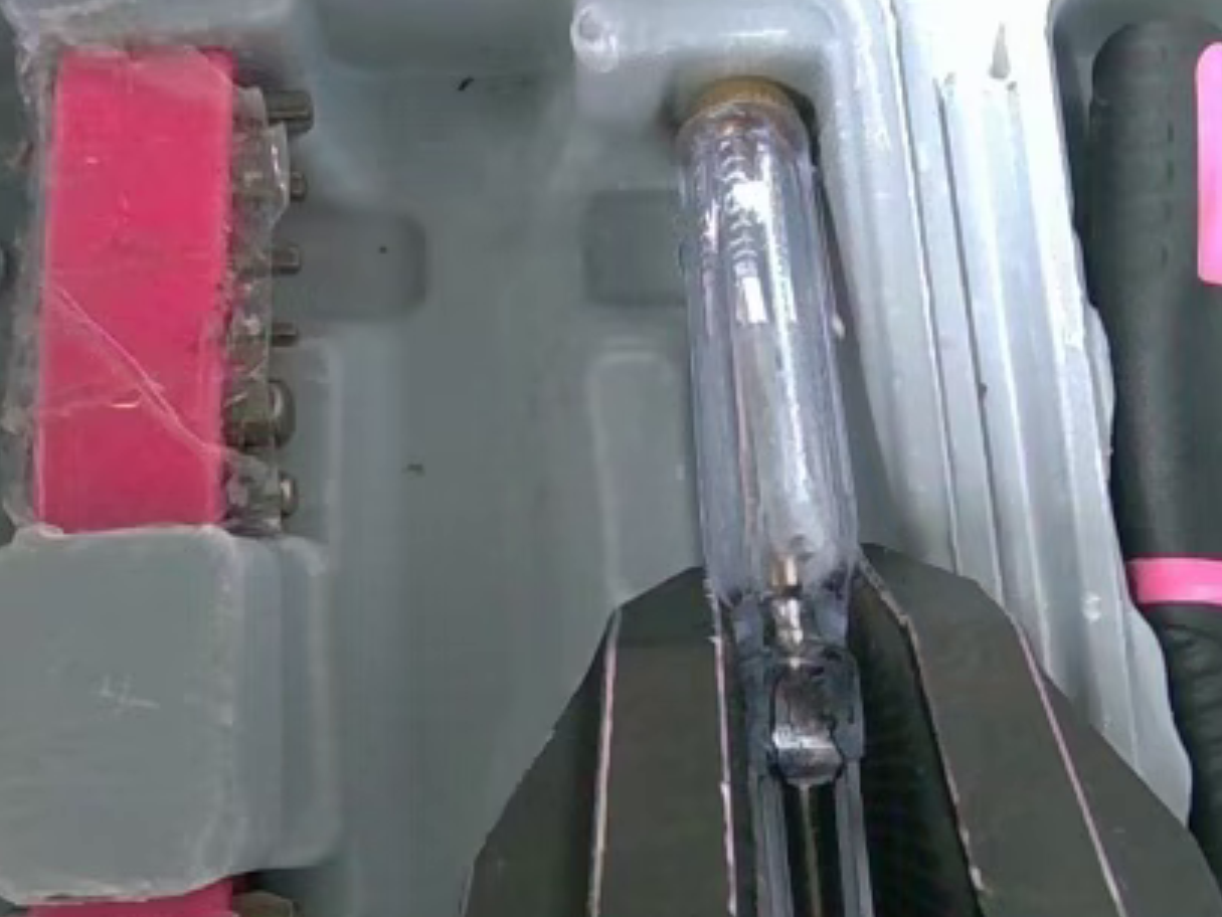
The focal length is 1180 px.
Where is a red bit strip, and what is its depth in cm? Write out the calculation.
Pixel: (140, 260)
Endpoints: (39, 287), (229, 294)
Size in pixels = √((229 - 39)² + (294 - 287)²) = 190 px
Real size ≈ 1.6 cm
Depth = focal length × real size / size in pixels = 1180 × 1.6 / 190 = 9.9 cm
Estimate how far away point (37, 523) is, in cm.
9.8
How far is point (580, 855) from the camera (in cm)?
6.3
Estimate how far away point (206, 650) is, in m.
0.098
